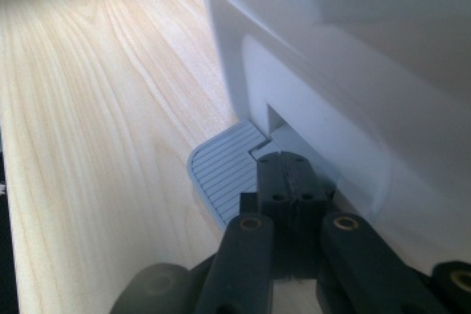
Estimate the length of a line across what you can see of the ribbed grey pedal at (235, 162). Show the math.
True size ≈ 4.0 cm
Edge pixels: (201, 197), (263, 135)
Size in pixels = √((263 - 201)² + (197 - 135)²) = 88 px
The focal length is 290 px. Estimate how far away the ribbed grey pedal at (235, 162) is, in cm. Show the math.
Distance = focal length × true size / size in pixels = 290 × 4.0 / 88 = 13.2 cm
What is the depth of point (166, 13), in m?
0.217
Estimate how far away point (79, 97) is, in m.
0.172
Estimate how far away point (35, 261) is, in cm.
11.9
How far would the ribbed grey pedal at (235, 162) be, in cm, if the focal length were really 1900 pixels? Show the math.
Distance = focal length × true size / size in pixels = 1900 × 4.0 / 88 = 86.4 cm
